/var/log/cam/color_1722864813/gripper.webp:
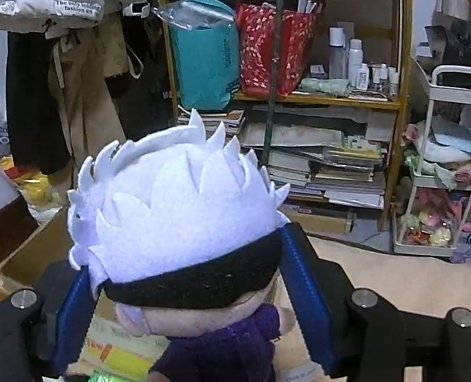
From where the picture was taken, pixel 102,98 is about 98.6 cm away.
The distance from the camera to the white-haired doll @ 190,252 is 9.4 cm.
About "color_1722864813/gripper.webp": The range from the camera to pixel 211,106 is 99.5 cm.
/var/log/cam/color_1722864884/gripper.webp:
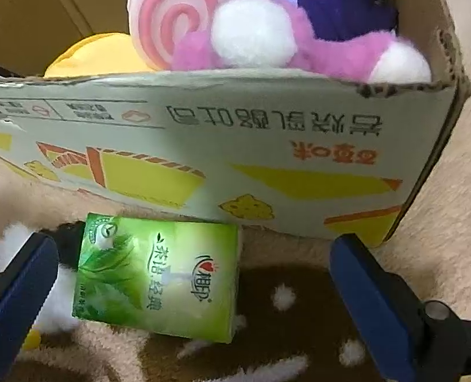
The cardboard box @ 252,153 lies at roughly 10.5 cm from the camera.
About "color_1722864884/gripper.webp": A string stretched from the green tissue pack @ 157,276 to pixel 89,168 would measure 5.9 cm.
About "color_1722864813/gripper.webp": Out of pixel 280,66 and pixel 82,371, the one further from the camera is pixel 280,66.
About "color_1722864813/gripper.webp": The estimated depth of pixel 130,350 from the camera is 26.3 cm.
